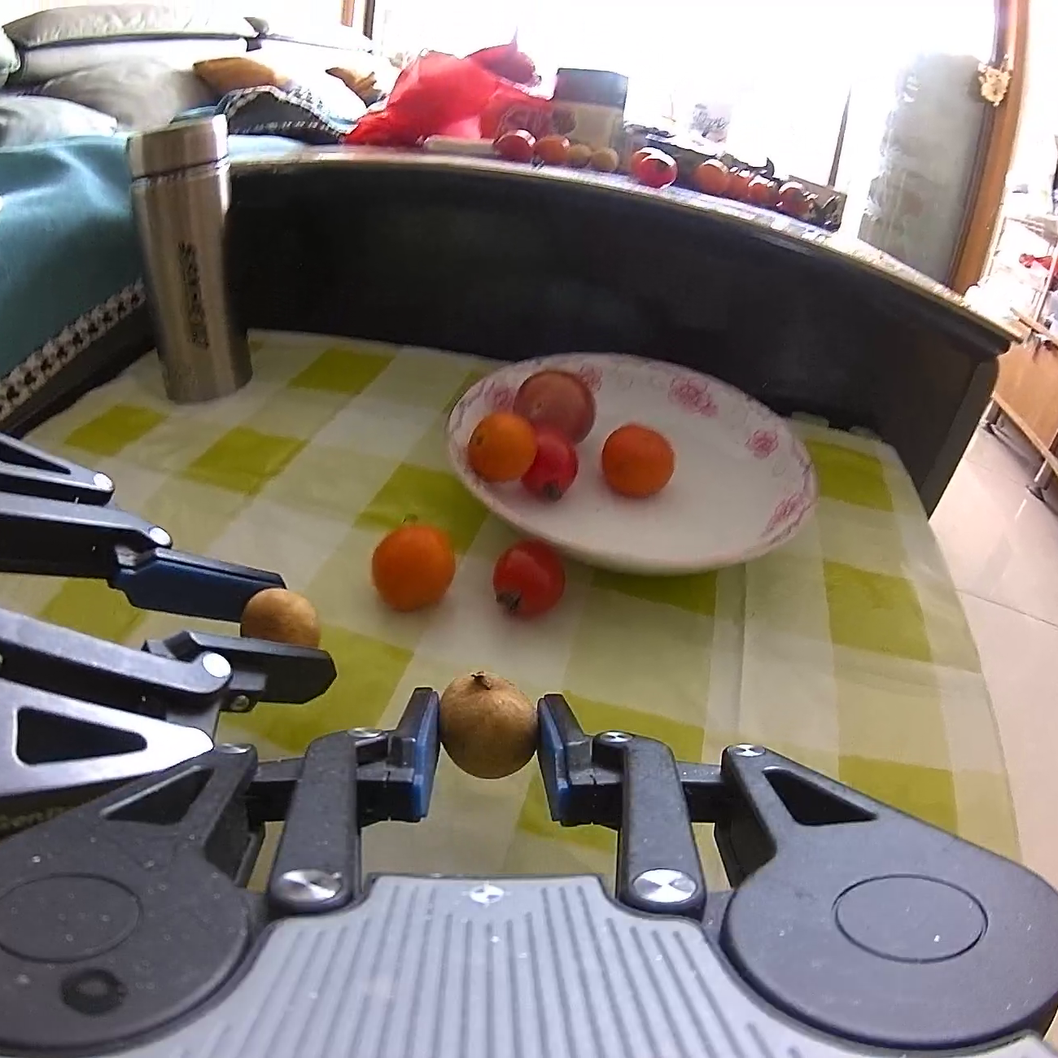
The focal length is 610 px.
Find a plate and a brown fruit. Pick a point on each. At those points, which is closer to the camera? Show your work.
Plate: at (744, 487), depth ≈ 28.8 cm
Brown fruit: at (486, 718), depth ≈ 13.1 cm
Comparison: 13.1 < 28.8
Closer: brown fruit
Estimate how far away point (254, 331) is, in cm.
43.7
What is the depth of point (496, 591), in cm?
23.3
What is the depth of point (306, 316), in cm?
41.9
